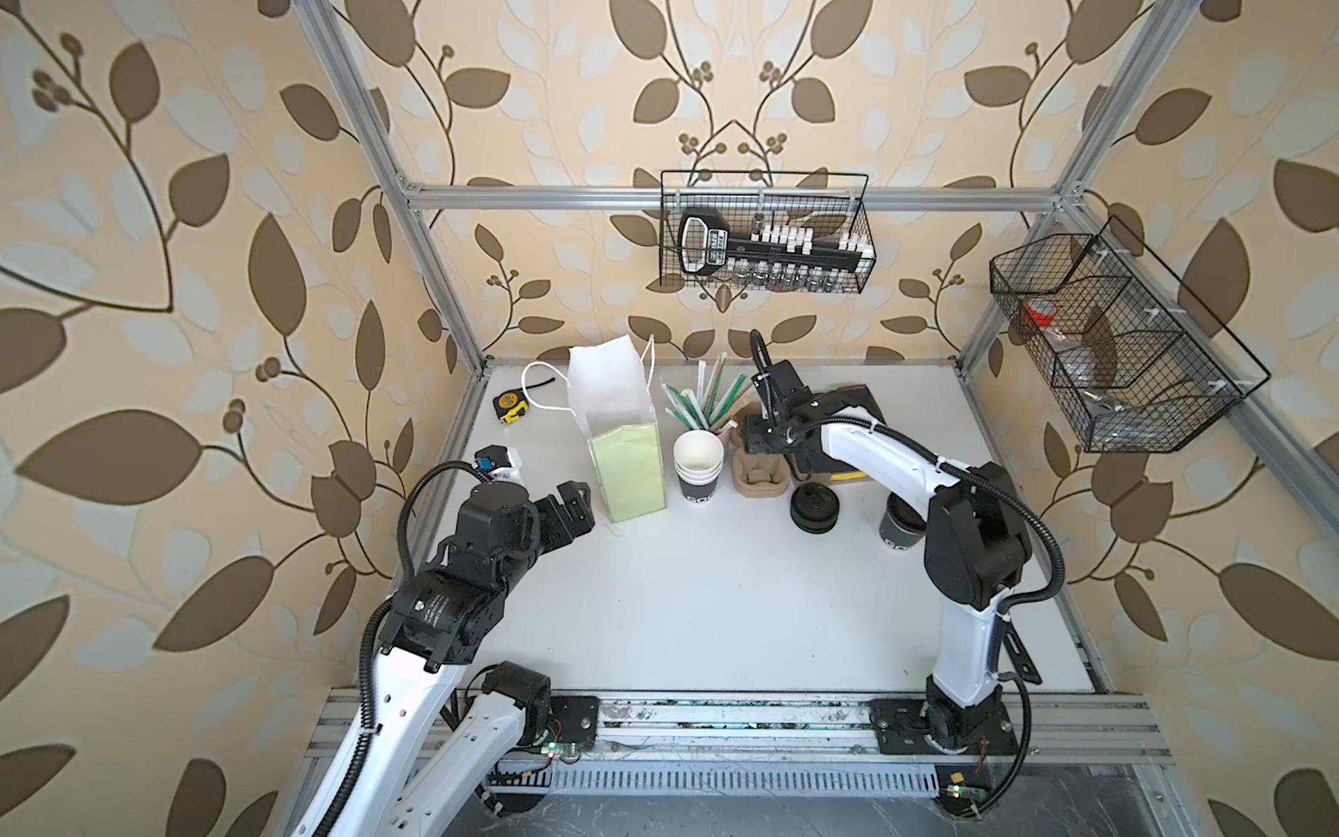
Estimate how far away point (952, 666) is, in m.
0.63
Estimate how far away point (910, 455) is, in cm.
57.6
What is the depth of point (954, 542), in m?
0.50
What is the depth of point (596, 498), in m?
0.89
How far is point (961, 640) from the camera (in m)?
0.59
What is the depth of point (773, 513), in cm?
97.6
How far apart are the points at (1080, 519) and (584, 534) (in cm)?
86.8
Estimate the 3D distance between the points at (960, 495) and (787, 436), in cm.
22.5
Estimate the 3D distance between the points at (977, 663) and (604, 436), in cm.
56.0
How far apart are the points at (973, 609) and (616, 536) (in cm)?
60.6
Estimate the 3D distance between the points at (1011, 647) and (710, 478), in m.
0.55
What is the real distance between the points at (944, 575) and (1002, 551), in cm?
6.2
